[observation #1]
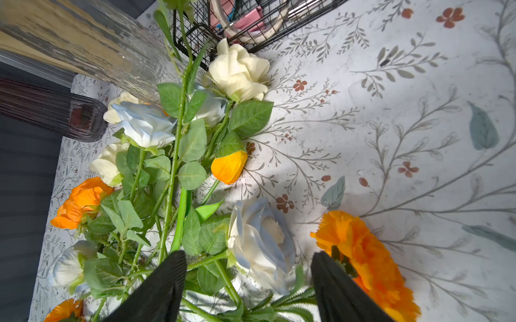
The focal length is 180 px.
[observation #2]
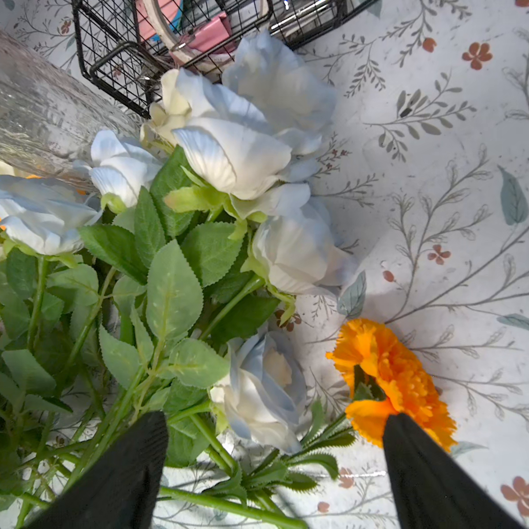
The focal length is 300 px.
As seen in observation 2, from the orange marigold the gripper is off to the left.
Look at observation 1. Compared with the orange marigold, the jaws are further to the left in the image.
